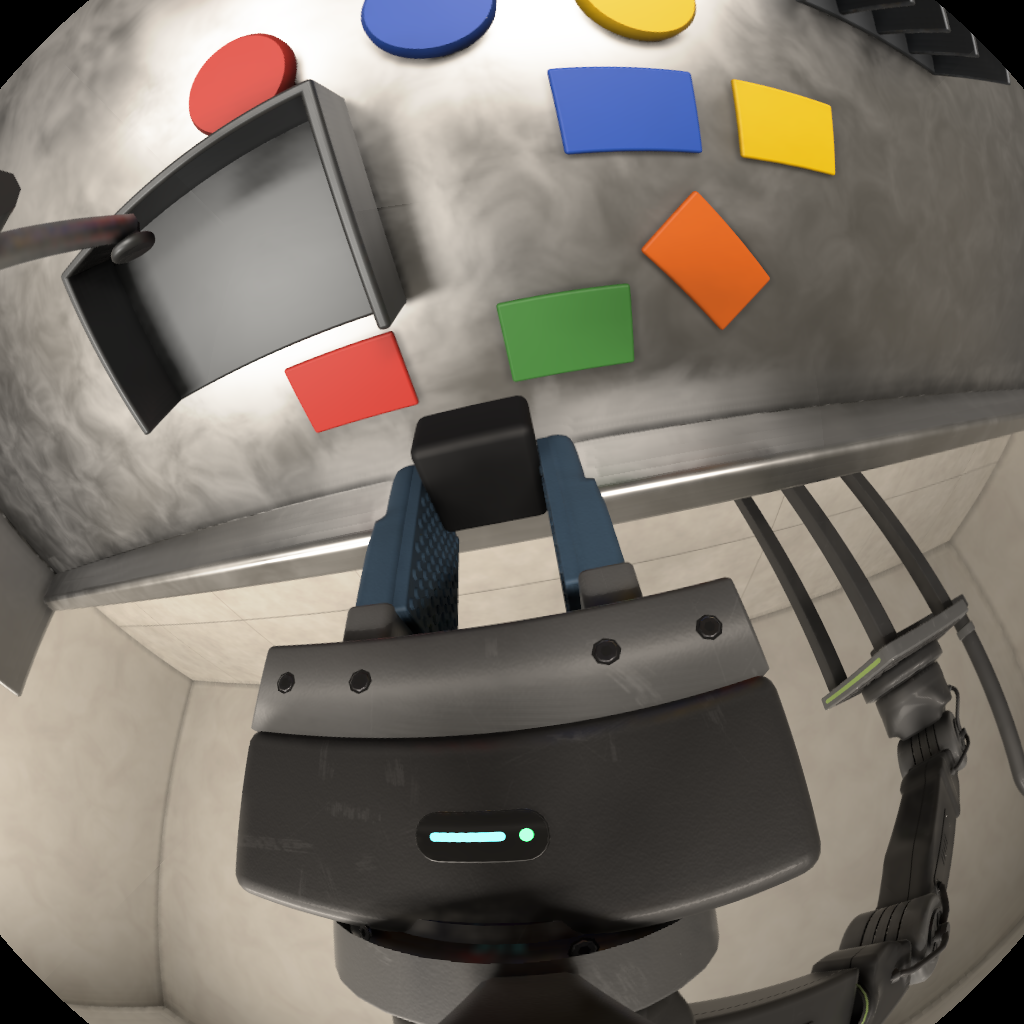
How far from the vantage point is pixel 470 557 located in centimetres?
151.0

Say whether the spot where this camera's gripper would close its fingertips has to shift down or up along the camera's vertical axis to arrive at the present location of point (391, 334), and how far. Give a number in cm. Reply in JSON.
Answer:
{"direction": "up", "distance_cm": 11.2}

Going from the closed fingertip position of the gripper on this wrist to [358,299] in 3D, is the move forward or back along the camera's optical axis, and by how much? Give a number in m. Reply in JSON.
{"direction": "forward", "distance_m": 0.088}

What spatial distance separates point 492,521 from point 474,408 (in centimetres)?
3.5

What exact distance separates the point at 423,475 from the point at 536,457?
0.031 meters

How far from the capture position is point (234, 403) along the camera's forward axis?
0.262 meters

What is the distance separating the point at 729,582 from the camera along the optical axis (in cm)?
6.3

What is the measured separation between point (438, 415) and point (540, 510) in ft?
0.136

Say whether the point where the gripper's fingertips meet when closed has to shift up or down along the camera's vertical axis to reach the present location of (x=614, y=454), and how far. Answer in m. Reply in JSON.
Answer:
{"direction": "up", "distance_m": 0.037}

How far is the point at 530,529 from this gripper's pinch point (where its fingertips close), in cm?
15.7

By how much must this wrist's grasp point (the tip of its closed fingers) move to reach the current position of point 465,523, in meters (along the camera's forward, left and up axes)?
(-0.009, 0.008, -0.009)

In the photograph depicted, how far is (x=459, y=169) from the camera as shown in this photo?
17.2 centimetres

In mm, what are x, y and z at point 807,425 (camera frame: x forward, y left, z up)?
(274, -254, 74)

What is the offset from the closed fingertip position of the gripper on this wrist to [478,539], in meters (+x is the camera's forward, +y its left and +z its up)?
(0.158, 0.018, -0.026)

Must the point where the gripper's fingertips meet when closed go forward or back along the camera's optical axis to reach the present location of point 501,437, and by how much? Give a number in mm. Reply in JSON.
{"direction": "back", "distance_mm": 30}

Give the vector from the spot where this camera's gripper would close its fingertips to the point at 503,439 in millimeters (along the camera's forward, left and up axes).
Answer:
(-30, -4, 13)

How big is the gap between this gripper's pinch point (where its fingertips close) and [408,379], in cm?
17.3

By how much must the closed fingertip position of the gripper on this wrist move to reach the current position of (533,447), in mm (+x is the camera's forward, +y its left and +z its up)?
(-26, -12, 11)

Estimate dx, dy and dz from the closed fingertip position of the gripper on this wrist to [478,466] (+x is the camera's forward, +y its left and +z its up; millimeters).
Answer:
(-24, 3, 7)

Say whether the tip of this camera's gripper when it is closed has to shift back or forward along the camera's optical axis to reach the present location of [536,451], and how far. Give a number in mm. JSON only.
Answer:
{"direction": "back", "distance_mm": 25}
